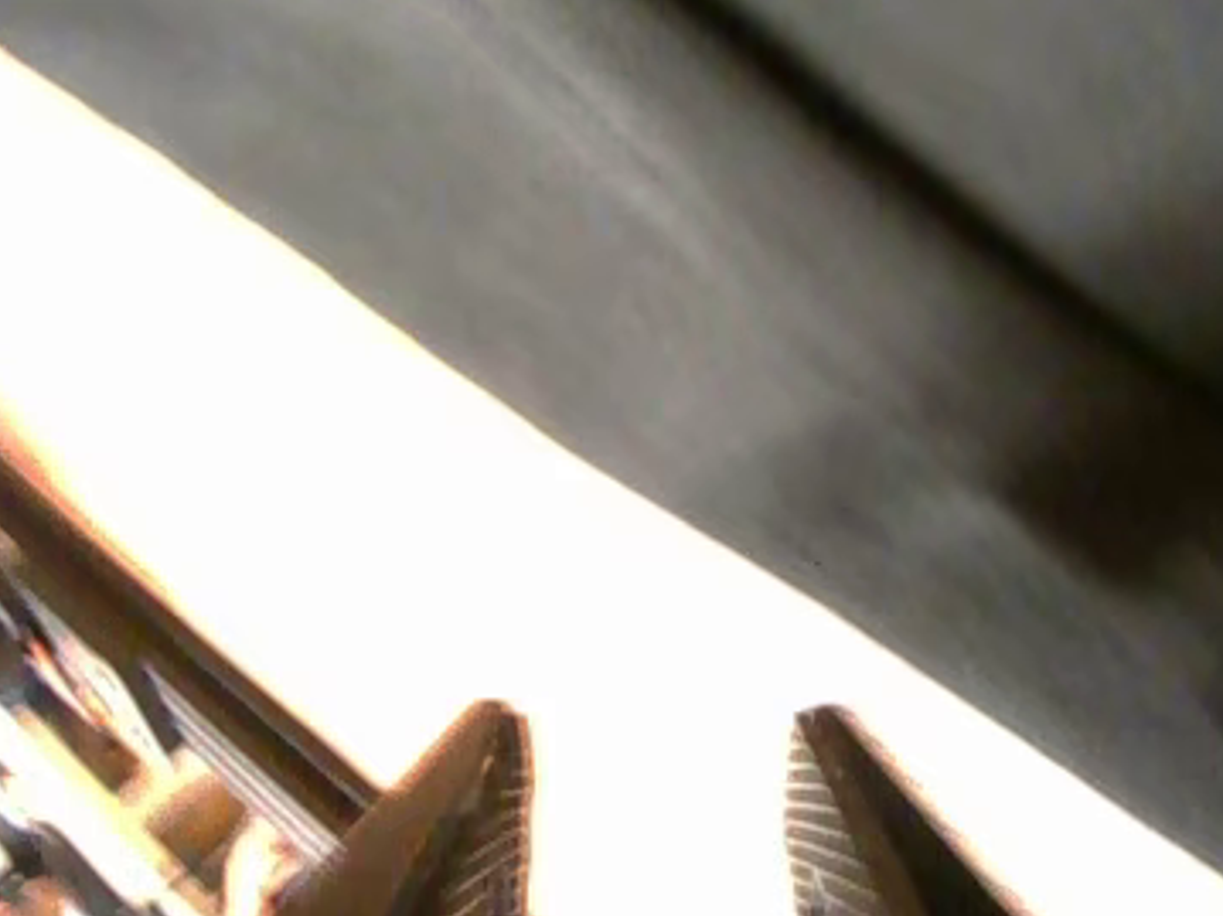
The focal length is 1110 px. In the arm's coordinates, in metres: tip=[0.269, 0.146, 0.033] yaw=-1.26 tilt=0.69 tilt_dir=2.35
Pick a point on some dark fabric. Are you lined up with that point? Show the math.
Dark fabric: at (478, 192)
Going straight down, the gripper lands at: (880, 477)
Gap right in the picture ≈ -0.060 m
Gap up in the picture ≈ 0.012 m
Picture right, in the arm's axes = (cos(yaw), sin(yaw)) = (cos(-1.26), sin(-1.26)) = (0.306, -0.952)
Picture up, in the arm's axes = (-sin(yaw), cos(yaw)) = (0.952, 0.306)
Move = gap right × picture right + gap up × picture up = -0.060 × (0.306, -0.952) + 0.012 × (0.952, 0.306) = (-0.007, 0.061) m
Goal = tip + move = (0.269, 0.146) + (-0.007, 0.061) = (0.262, 0.207) m
Distance to move = √((-0.007)² + 0.061²) = 0.061 m
Lined up (within 0.02 m)? 0.061 ≥ 0.02, so no
